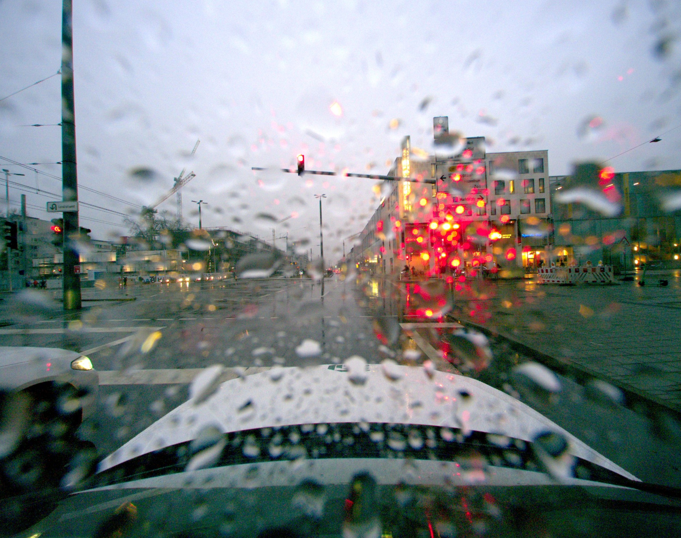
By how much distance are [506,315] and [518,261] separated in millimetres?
45349

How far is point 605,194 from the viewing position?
4729 cm

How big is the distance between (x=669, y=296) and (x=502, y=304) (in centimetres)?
542

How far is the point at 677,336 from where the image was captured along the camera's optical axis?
4511 millimetres

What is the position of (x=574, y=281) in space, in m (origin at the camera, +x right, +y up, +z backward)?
(13.44, -0.80, -14.96)

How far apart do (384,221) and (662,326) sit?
55.6 meters

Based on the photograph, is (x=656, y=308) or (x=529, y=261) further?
(x=529, y=261)

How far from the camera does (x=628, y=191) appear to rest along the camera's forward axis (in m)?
46.5

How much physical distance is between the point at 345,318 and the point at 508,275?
21.9 m

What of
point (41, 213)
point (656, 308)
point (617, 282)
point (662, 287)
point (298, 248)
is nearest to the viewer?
point (656, 308)

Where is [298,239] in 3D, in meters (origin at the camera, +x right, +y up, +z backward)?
(-7.23, 4.29, -39.33)

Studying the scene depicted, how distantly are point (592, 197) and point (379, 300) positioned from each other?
44242mm

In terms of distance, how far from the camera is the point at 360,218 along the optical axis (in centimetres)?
5640

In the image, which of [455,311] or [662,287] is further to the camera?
[662,287]

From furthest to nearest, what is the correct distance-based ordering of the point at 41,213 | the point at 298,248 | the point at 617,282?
the point at 298,248, the point at 617,282, the point at 41,213

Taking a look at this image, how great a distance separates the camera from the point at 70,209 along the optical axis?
10037 mm

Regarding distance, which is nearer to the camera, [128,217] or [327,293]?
[128,217]

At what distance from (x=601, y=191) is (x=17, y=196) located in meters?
71.3

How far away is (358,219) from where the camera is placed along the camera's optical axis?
2213 inches

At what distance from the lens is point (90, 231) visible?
10.5 metres

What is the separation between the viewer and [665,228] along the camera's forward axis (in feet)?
171

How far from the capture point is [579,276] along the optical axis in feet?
48.7

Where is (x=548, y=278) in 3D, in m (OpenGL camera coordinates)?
(13.15, -0.68, -16.47)
